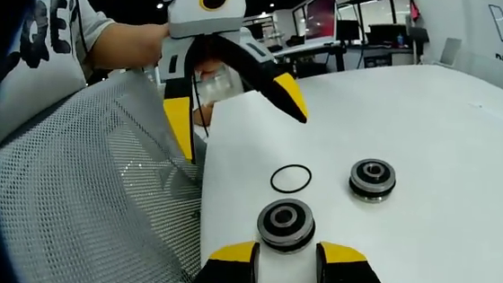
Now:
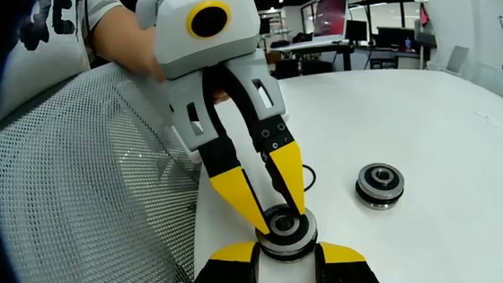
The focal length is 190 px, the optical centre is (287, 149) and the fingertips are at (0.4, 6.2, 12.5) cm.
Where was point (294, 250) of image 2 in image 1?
[294, 240]
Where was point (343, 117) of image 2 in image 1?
[336, 116]
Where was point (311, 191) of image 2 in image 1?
[307, 189]
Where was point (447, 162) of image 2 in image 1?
[440, 153]
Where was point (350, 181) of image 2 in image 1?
[343, 176]
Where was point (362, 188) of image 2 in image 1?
[355, 183]
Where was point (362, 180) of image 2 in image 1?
[354, 175]
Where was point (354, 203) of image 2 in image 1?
[348, 197]
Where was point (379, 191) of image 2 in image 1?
[372, 185]
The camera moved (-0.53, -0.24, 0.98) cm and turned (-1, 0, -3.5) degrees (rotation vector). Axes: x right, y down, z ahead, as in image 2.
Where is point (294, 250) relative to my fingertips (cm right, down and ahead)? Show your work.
In image 1: (294, 240)
Lens distortion: too large to triangulate
Depth ≈ 10.6 cm
Right of the camera ≈ 0.4 cm
Down from the camera ≈ 6.3 cm
From the fingertips = (right, down, depth) - fingertips = (0.4, 6.3, 10.6) - (0.4, 6.2, 12.5) = (0.0, 0.1, -1.9) cm
Would the fingertips close on that exact spot? yes
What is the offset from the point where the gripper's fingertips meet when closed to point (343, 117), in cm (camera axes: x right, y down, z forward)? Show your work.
In image 1: (336, 116)
Lens distortion: small
Corrected for the turn = (336, 116) rotated by (1, 0, 3.5) degrees = (338, 116)
Shift in x = 338 - 343 = -5 px, too small to triangulate
Depth ≈ 29.5 cm
Right of the camera ≈ 9.0 cm
Down from the camera ≈ -5.2 cm
From the fingertips = (right, down, depth) - fingertips = (9.0, -5.2, 29.5) - (0.4, 6.2, 12.5) = (8.6, -11.4, 17.0) cm
Would the fingertips close on that exact spot? no
